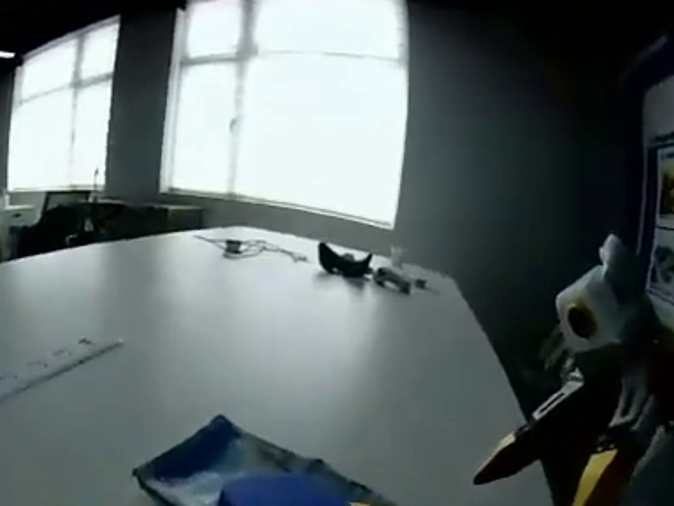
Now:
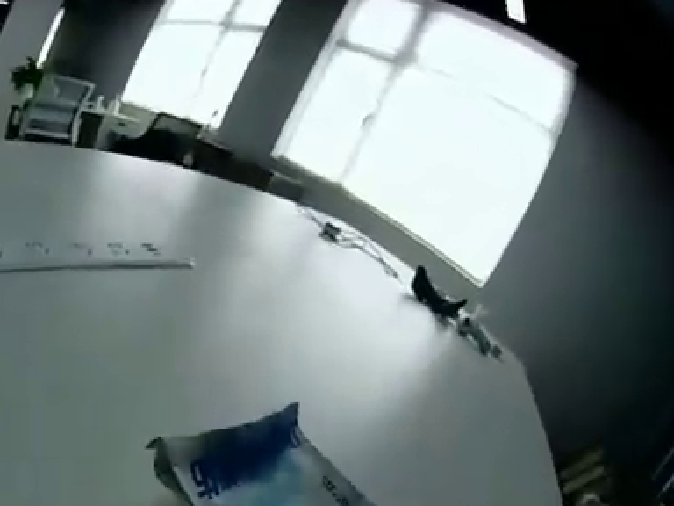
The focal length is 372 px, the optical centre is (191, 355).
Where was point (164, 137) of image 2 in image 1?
[60, 215]
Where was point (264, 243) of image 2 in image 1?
[180, 289]
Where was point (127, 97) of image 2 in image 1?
[12, 186]
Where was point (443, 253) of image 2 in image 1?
[345, 214]
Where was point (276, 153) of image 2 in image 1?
[164, 188]
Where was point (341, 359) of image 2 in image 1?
[259, 364]
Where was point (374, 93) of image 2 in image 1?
[231, 96]
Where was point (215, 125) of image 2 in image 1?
[100, 183]
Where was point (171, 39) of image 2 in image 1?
[32, 117]
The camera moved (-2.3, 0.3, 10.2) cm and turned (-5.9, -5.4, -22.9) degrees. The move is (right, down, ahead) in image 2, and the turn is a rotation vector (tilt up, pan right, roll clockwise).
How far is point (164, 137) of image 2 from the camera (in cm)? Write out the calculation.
Match in image 1: (60, 215)
Lens distortion: too large to triangulate
Depth by eye ≈ 218.5 cm
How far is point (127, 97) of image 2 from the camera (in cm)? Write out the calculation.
Match in image 1: (12, 186)
Lens distortion: too large to triangulate
Depth by eye ≈ 337.6 cm
